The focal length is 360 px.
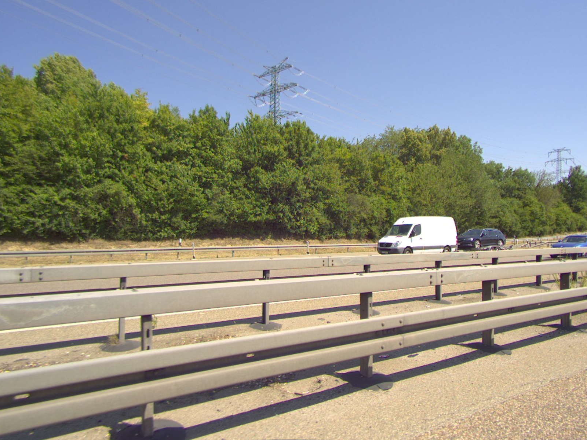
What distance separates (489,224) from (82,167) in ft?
202

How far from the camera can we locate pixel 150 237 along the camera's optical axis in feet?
88.8

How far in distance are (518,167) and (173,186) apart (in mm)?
76585

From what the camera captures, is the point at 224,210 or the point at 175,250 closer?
the point at 175,250

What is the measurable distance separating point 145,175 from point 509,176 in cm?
7243

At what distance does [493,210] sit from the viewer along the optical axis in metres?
63.6

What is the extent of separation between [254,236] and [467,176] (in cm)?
3797

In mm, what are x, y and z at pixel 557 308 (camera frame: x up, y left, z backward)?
(-1102, -3408, -4667)

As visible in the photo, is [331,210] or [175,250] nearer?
[175,250]

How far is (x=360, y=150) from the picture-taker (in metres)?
46.3

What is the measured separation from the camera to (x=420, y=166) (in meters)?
50.5

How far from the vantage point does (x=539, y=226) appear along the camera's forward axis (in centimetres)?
7634

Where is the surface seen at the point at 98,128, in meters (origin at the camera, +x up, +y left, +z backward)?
(6.33, 13.99, -26.01)

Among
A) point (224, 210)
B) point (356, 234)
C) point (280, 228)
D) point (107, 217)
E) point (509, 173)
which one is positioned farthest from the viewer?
point (509, 173)

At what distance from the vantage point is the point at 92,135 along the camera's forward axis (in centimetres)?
2435

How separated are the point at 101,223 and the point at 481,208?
54.7 meters

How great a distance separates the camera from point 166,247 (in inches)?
909

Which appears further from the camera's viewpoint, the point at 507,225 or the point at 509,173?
the point at 509,173

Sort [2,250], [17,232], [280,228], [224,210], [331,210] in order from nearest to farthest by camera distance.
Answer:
1. [2,250]
2. [17,232]
3. [224,210]
4. [280,228]
5. [331,210]

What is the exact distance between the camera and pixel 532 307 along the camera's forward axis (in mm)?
4444

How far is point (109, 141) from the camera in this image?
84.6 feet

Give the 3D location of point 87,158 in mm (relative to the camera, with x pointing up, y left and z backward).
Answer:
(3895, 13567, -23848)

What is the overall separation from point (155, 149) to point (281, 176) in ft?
35.2
